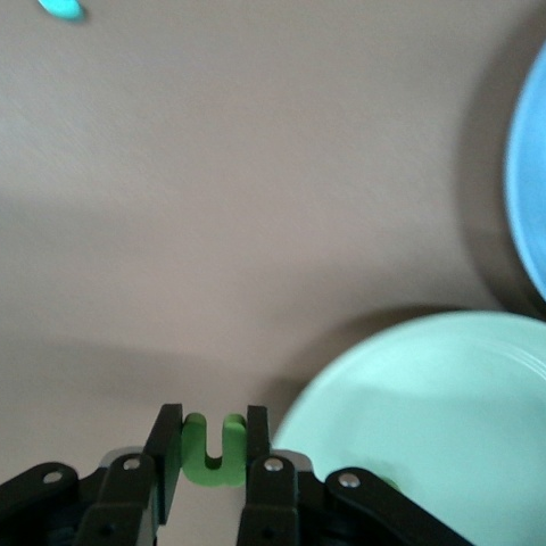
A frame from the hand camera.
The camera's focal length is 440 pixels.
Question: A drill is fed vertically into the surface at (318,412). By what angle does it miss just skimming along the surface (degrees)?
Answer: 59

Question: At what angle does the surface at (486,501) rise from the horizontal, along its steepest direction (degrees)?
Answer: 0

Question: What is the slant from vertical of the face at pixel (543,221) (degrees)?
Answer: 64

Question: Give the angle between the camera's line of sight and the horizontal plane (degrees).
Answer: 81

